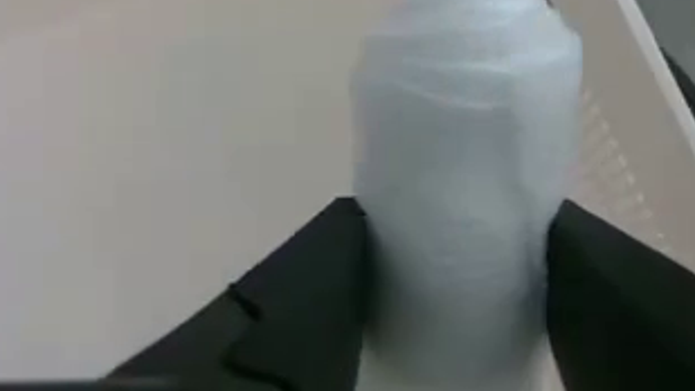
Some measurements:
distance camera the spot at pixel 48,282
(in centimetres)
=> 35.3 centimetres.
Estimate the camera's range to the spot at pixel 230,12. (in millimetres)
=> 365 millimetres.
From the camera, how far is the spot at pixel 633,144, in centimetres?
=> 13.9 centimetres.
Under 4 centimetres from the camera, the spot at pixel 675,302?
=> Nope.
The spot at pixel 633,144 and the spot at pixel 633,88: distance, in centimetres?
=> 1.2 centimetres.
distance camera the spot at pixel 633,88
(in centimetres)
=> 13.3 centimetres.
